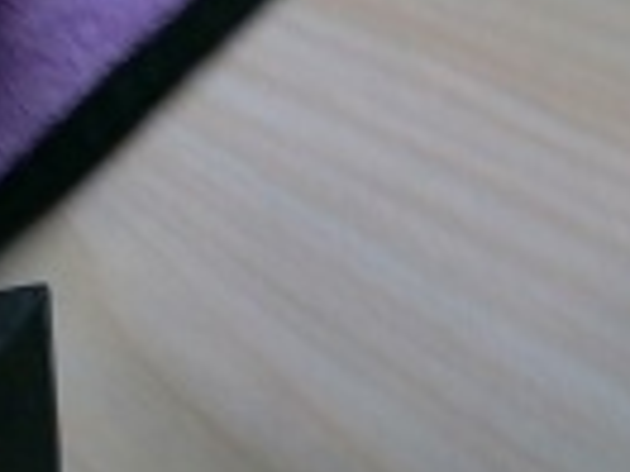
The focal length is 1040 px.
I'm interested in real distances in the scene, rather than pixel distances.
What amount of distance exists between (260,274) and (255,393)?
0.02m

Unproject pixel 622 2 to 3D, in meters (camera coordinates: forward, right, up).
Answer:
(0.169, 0.050, 0.038)

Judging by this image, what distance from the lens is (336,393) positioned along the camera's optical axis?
0.14 m

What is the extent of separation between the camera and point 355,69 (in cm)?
16.2

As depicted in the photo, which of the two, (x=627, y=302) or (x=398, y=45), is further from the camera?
(x=398, y=45)

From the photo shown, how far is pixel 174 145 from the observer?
0.16 m

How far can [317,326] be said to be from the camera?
0.14 metres

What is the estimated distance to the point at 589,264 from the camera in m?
0.14

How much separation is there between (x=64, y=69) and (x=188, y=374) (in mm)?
51

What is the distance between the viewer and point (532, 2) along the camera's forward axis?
6.64 inches

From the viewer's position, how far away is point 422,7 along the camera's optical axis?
168 mm

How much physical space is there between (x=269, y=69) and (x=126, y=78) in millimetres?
22

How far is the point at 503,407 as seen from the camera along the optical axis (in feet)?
0.44

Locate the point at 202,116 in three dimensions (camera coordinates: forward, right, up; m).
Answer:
(0.158, -0.017, 0.018)

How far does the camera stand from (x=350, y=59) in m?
0.16

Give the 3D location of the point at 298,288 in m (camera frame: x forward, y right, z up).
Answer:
(0.144, -0.002, -0.007)

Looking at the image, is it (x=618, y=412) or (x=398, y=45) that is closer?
(x=618, y=412)

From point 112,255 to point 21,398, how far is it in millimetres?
60

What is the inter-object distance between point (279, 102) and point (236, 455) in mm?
56

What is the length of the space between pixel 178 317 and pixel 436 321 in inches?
1.38
